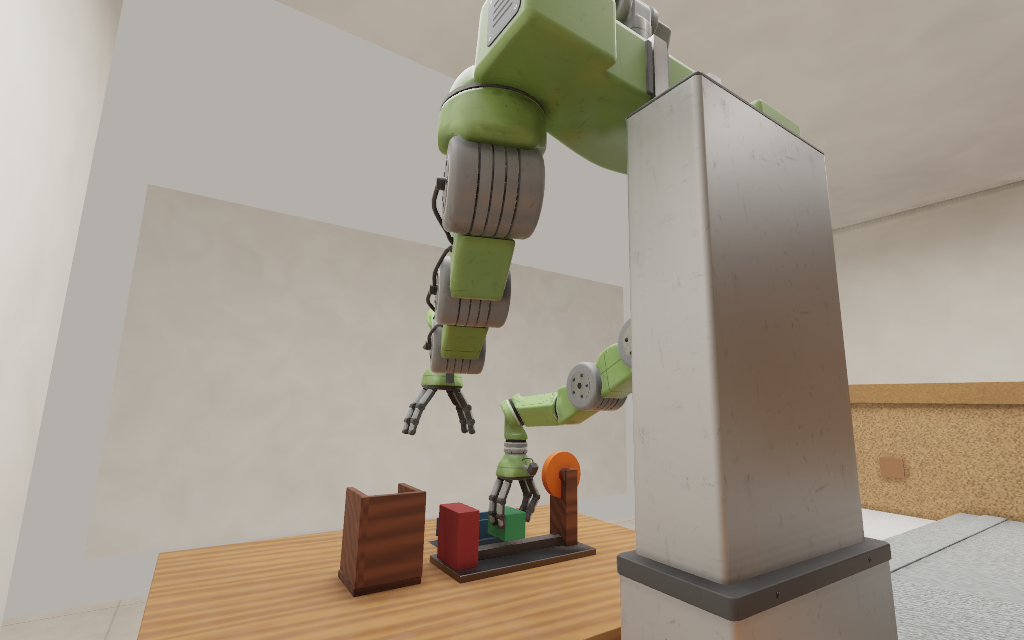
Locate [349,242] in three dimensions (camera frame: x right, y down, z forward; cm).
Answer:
(-159.1, -75.9, 456.3)

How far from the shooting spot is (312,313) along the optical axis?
428.5 cm

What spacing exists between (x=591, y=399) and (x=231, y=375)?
3.889 meters

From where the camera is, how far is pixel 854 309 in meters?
4.095

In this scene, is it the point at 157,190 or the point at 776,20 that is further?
the point at 157,190

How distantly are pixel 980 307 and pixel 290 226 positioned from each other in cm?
559.9

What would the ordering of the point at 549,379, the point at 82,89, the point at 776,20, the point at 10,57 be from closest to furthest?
the point at 10,57 → the point at 82,89 → the point at 776,20 → the point at 549,379

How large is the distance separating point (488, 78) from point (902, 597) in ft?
5.078

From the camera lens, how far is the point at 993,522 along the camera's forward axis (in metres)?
1.978

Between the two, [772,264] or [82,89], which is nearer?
[772,264]

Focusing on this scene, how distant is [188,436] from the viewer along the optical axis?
143.87 inches

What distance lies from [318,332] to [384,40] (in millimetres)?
2819

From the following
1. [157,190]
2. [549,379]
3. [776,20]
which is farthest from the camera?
[549,379]

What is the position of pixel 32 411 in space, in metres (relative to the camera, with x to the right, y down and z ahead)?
(-1.355, 0.259, 1.317)

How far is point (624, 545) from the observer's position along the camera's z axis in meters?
1.274

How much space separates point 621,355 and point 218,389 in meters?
3.979

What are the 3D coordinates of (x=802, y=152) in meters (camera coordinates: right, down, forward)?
(0.325, -0.187, 0.521)

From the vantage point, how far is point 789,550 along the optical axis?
1.307 ft

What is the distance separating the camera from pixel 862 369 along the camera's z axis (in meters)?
3.994

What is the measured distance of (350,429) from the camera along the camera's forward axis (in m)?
4.332

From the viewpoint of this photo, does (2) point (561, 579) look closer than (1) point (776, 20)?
Yes

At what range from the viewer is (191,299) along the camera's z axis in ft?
12.421

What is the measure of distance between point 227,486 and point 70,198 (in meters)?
3.069
